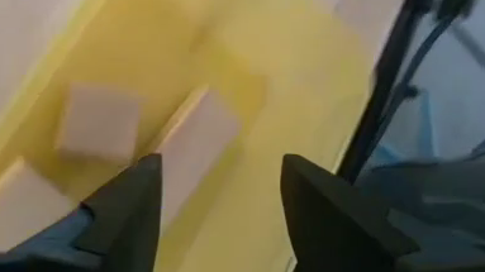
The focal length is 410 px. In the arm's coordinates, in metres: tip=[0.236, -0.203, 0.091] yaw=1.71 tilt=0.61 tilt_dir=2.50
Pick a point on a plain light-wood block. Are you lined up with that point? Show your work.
Plain light-wood block: pixel (20, 205)
Spot straight below the gripper: (118, 156)
Gap right in the image ≈ -0.047 m
Gap up in the image ≈ -0.016 m
Image right, in the arm's axes = (cos(yaw), sin(yaw)) = (cos(1.71), sin(1.71)) = (-0.139, 0.990)
Image up, in the arm's axes = (-sin(yaw), cos(yaw)) = (-0.990, -0.139)
Move = gap right * image right + gap up * image up = -0.047 * (-0.139, 0.990) + (-0.016) * (-0.990, -0.139) = (0.022, -0.044) m
New position = tip + move = (0.236, -0.203) + (0.022, -0.044) = (0.258, -0.247) m
Length of the move = sqrt(0.022^2 + (-0.044)^2) = 0.049 m
Lined up (within 0.02 m)? 0.049 >= 0.02, so no
